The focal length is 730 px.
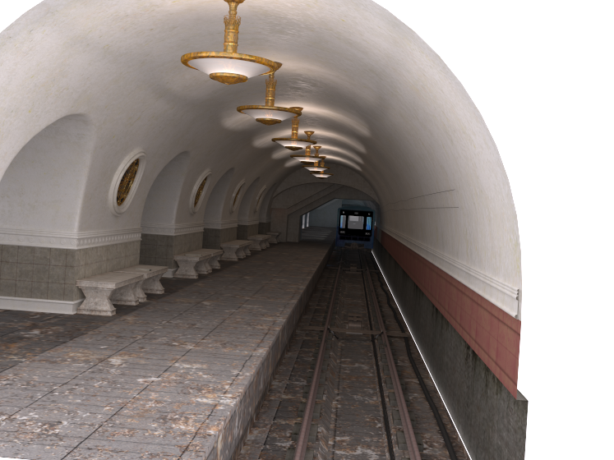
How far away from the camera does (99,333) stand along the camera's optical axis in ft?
31.4

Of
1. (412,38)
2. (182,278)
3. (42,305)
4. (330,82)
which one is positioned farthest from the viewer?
(182,278)

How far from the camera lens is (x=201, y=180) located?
18.1 metres

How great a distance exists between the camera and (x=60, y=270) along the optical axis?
36.0 ft

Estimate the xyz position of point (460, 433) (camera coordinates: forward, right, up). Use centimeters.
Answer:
(965, 201, -266)

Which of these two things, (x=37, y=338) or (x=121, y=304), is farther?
(x=121, y=304)

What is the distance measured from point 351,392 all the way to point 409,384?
1.02 meters

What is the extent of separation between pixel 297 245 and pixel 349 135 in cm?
1625

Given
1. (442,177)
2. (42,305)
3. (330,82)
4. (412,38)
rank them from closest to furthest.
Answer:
(412,38) < (442,177) < (42,305) < (330,82)

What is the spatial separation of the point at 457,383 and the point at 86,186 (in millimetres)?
6102

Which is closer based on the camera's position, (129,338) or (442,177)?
(129,338)

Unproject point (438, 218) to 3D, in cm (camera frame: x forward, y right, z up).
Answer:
(1201, 217, 20)

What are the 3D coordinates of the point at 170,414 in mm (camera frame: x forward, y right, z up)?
(6217, -1153, -1558)

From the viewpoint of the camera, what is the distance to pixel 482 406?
8.26 m

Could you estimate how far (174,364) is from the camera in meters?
8.10

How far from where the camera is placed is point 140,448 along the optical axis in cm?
535

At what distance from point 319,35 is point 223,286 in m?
8.21

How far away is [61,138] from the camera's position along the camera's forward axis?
33.9ft

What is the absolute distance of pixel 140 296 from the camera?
12700 millimetres

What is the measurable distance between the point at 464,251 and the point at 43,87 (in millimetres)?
5463

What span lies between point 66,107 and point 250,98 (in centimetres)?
580

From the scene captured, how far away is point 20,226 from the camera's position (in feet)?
36.1

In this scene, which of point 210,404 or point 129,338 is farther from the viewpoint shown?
point 129,338
